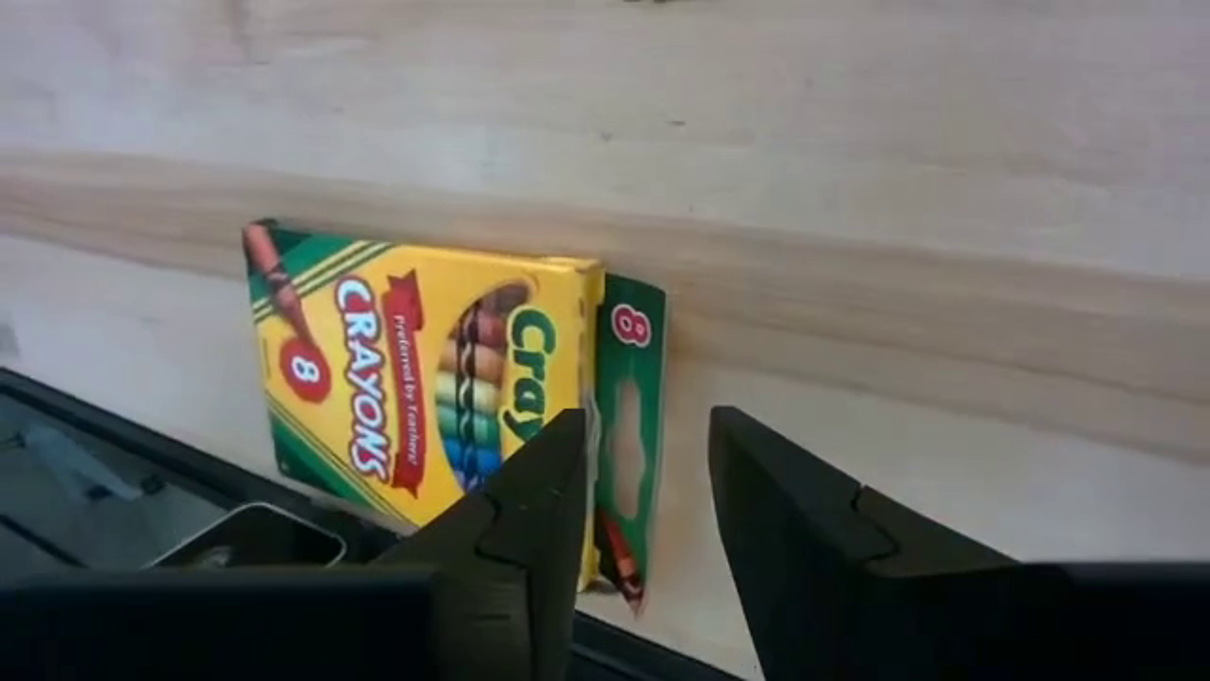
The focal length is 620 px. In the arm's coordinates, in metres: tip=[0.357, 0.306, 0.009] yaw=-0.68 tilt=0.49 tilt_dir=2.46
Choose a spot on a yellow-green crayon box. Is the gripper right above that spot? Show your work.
Yellow-green crayon box: at (430, 341)
Going straight down, the gripper lands at: (683, 421)
Gap right in the picture ~ -0.057 m
Gap up in the picture ~ 0.008 m
Picture right, in the arm's axes = (cos(yaw), sin(yaw)) = (cos(-0.68), sin(-0.68)) = (0.778, -0.629)
Picture up, in the arm's axes = (-sin(yaw), cos(yaw)) = (0.629, 0.778)
Move = gap right * picture right + gap up * picture up = -0.057 * (0.778, -0.629) + 0.008 * (0.629, 0.778) = (-0.039, 0.042) m
New position = tip + move = (0.357, 0.306) + (-0.039, 0.042) = (0.318, 0.348) m
Length of the move = sqrt((-0.039)**2 + 0.042**2) = 0.057 m
Lined up (within 0.02 m)? 0.057 >= 0.02, so no
